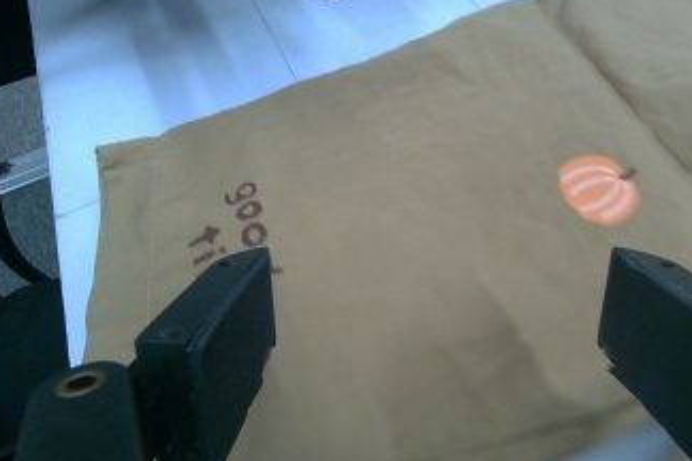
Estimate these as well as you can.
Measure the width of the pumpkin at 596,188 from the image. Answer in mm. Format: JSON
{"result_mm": 28}
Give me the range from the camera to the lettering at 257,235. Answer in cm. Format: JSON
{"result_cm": 16.3}
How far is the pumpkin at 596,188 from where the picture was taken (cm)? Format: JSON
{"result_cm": 16.2}
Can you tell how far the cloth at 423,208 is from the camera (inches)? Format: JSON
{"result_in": 6.5}
